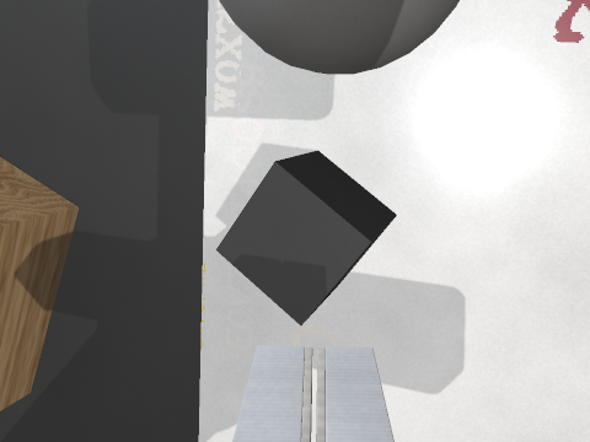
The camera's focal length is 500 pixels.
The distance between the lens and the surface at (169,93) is 16 cm.
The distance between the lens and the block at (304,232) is 12 cm.
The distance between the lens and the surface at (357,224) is 12 cm.
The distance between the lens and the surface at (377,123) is 13 cm.
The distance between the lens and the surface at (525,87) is 12 cm.
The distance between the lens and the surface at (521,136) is 12 cm.
